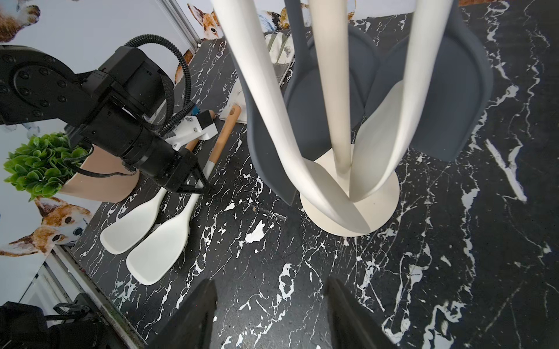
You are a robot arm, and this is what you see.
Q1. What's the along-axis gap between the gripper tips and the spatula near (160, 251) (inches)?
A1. Close to 7.5 in.

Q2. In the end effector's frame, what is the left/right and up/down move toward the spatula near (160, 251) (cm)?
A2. Shift 19.8 cm to the left and 17.7 cm down.

